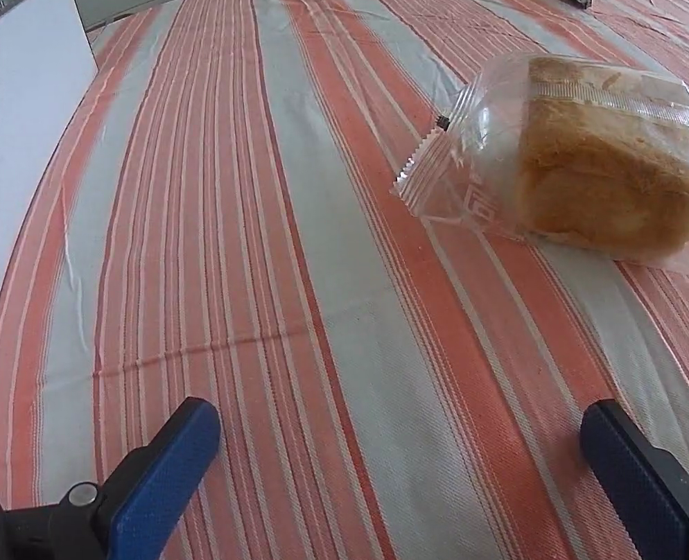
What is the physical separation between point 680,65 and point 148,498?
0.419 m

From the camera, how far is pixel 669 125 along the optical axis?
0.346 ft

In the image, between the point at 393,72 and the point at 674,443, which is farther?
the point at 393,72

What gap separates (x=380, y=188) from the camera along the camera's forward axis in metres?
0.164

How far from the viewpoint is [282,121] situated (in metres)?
0.200

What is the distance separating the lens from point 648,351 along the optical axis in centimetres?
11.0

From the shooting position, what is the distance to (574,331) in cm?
11.9

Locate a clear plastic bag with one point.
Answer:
(606, 164)

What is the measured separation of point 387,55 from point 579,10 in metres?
0.234

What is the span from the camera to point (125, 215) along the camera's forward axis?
17.3 cm

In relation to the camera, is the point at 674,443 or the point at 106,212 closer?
the point at 674,443

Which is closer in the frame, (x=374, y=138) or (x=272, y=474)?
(x=272, y=474)

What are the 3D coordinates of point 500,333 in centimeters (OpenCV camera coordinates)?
(4.7, 1.6, 12.2)

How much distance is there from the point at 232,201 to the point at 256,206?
0.040 feet

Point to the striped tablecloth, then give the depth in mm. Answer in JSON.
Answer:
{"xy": [288, 220], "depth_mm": 158}

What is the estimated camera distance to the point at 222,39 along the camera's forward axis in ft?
0.937

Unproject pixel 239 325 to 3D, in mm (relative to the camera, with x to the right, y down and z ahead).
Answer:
(-34, 14, 133)

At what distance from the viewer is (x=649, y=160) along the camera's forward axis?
3.95 inches

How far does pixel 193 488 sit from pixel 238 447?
2.0 centimetres
